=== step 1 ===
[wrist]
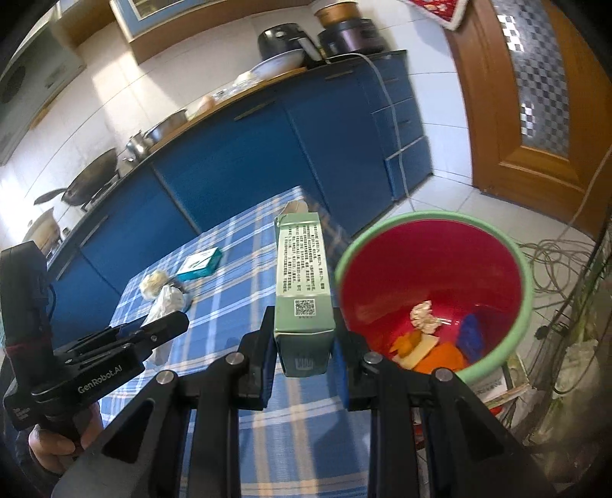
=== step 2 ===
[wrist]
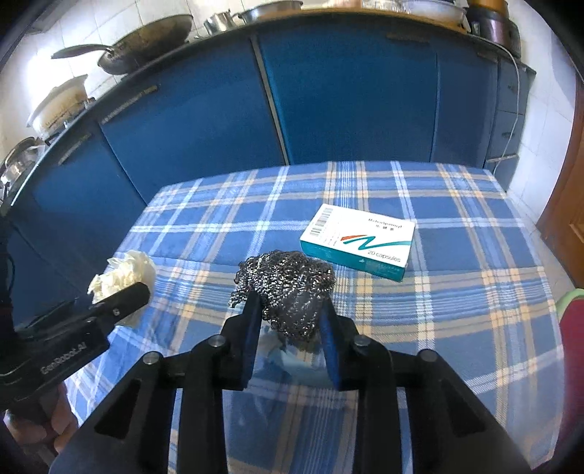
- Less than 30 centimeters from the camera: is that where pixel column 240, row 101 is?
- Nope
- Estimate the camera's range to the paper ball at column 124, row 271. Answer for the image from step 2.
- ~13.8 centimeters
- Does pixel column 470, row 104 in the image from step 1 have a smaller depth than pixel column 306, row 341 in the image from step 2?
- Nope
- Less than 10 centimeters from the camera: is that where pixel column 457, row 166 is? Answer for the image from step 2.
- Nope
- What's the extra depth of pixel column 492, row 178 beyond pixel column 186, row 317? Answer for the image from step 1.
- ~66.3 centimeters
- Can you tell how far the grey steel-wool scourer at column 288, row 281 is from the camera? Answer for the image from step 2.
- ~11.0 centimeters
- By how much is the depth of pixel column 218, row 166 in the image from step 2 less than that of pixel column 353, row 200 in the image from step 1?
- 52.9 centimeters
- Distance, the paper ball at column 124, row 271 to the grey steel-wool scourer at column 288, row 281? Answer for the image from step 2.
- ~13.1 centimeters
